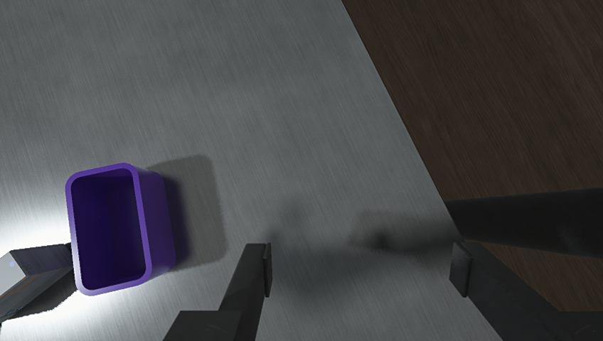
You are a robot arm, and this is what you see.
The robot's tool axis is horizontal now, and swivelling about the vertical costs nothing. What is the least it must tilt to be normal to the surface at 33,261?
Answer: 0°
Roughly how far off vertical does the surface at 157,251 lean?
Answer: 0°
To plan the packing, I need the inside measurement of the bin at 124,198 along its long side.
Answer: 69 mm
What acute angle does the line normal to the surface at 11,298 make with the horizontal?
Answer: 0°
